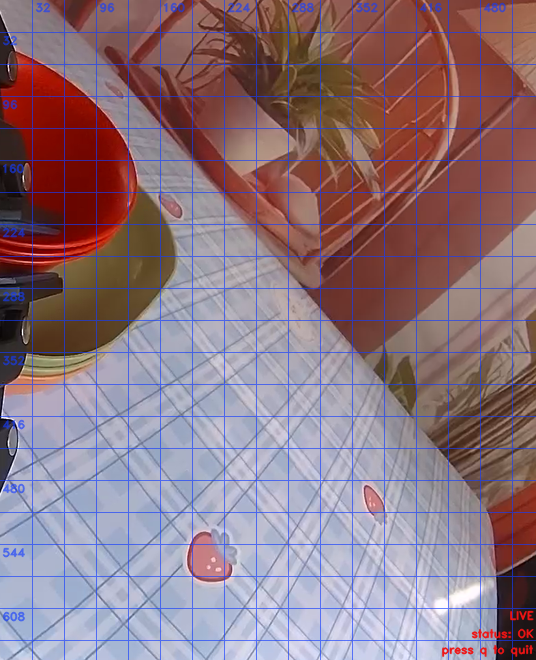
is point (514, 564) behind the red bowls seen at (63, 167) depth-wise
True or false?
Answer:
true
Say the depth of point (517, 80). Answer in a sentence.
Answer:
The distance from the camera to point (517, 80) is 49.4 cm.
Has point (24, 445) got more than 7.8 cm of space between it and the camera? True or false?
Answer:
true
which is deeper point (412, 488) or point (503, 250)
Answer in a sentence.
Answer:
Ranking point (412, 488) and point (503, 250) by depth, the farther comes out as point (503, 250).
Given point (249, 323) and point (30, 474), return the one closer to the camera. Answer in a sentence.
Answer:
Between point (249, 323) and point (30, 474), the one more in the foreground is point (30, 474).
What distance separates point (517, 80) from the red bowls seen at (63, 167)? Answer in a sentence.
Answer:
The Euclidean distance from point (517, 80) to the red bowls seen at (63, 167) measures 54.3 cm.
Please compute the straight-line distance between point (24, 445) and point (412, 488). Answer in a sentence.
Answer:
The distance from point (24, 445) to point (412, 488) is 31.5 cm.
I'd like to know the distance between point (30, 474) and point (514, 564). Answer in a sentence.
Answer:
The straight-line distance between point (30, 474) and point (514, 564) is 69.3 cm.
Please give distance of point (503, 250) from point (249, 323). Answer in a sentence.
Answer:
Measured point to point, point (503, 250) and point (249, 323) are 36.8 cm apart.
